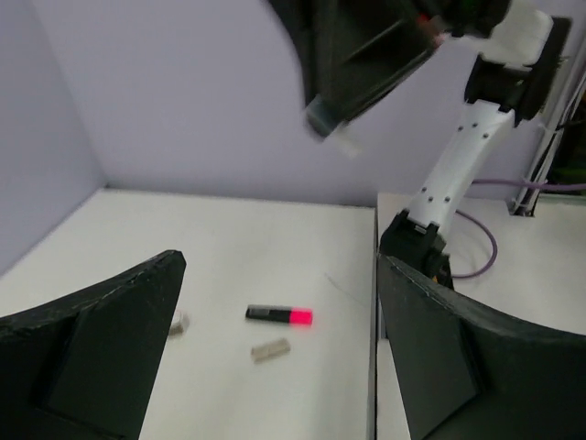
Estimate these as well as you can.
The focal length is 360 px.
The tan eraser seen at (276,348) left of the gripper? yes
What is the depth value of the tan eraser seen at (276,348) (mm)? Don't use digits. five hundred twenty-two millimetres
